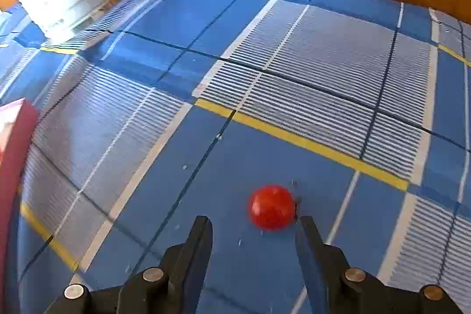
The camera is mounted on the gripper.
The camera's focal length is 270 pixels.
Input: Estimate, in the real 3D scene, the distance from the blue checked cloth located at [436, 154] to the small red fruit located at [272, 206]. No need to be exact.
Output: roughly 12 cm
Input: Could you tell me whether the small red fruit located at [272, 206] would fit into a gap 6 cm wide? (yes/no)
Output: yes
